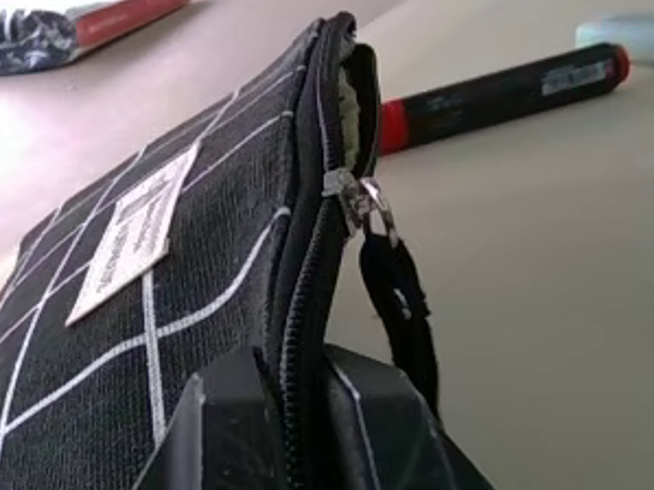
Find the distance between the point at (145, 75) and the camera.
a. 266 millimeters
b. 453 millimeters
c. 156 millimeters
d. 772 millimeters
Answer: b. 453 millimeters
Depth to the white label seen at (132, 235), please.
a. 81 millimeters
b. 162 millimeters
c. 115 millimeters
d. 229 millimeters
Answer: b. 162 millimeters
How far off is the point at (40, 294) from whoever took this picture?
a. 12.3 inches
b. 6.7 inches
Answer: b. 6.7 inches
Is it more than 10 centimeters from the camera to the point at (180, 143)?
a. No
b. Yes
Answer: b. Yes
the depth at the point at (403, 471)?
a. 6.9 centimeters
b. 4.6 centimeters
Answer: a. 6.9 centimeters
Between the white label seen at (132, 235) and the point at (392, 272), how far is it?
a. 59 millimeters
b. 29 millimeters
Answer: a. 59 millimeters
